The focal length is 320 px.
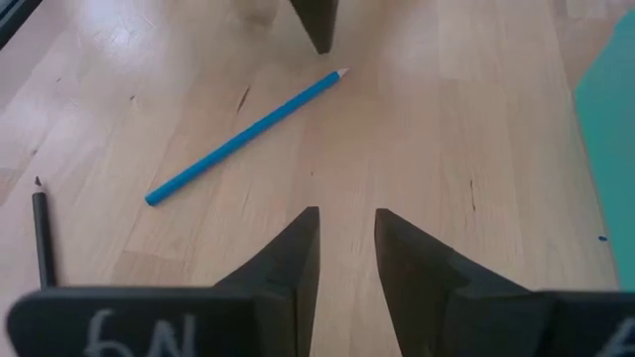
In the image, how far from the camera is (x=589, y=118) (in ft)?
0.690

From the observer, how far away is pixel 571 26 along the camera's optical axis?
10.26 inches

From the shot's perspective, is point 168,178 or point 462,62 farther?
point 462,62

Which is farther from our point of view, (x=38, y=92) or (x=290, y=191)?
(x=38, y=92)

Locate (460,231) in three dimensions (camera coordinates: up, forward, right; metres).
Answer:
(-0.031, 0.191, 0.085)

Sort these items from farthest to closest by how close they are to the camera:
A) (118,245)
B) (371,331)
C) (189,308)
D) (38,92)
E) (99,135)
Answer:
(38,92) > (99,135) > (118,245) > (371,331) > (189,308)

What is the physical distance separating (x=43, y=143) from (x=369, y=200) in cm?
23.5

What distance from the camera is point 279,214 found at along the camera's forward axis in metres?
0.200

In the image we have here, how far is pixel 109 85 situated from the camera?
0.830 ft

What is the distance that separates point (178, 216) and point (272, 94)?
0.109 meters

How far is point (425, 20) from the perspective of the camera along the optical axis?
0.889 feet

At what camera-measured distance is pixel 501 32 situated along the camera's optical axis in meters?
0.261

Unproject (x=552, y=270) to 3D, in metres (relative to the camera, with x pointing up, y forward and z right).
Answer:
(-0.051, 0.179, 0.131)

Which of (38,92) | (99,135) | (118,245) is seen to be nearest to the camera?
(118,245)

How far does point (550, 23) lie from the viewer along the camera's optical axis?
26.4cm

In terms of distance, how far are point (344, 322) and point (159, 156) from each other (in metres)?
0.162

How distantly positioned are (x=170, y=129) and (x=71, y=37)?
15.0cm

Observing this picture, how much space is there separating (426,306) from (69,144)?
0.858 ft

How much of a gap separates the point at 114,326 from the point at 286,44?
0.859 ft

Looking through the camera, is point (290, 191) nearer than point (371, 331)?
No

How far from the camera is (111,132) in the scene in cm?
23.2

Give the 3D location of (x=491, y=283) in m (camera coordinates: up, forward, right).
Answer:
(-0.020, 0.061, 0.033)

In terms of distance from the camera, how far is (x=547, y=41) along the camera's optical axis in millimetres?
255
